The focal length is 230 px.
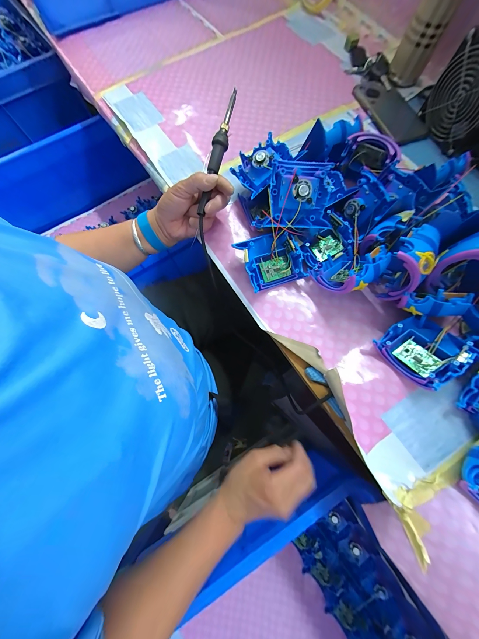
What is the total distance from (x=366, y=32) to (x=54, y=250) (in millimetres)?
767

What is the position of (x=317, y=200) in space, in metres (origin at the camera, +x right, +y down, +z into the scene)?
(0.110, -0.168, 0.319)

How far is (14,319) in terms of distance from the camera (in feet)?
0.503

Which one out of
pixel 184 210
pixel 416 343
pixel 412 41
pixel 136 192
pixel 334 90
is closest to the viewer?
pixel 416 343

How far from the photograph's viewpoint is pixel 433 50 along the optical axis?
0.397m

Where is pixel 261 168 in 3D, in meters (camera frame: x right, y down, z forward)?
(0.032, -0.225, 0.338)

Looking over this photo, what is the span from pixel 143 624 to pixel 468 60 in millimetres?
826

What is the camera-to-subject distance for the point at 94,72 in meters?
0.522

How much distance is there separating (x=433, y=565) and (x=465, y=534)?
0.047m

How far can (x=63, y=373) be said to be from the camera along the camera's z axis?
0.164 metres

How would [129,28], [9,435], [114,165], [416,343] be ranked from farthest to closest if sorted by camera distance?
[114,165] → [129,28] → [416,343] → [9,435]

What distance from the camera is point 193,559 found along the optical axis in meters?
0.278

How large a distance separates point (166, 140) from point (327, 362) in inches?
20.00

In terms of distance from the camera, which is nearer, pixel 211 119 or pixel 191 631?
pixel 211 119

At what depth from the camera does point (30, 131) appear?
707mm

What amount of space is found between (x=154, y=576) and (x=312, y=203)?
1.642ft

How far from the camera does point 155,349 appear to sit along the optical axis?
0.265 metres

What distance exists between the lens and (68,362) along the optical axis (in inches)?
6.77

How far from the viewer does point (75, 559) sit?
13.5 cm

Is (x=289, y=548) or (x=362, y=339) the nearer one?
(x=362, y=339)

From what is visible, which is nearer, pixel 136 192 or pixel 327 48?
pixel 327 48

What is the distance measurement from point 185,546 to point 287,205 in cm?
46.8

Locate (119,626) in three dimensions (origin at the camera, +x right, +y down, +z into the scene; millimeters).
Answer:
(-120, 309, 229)
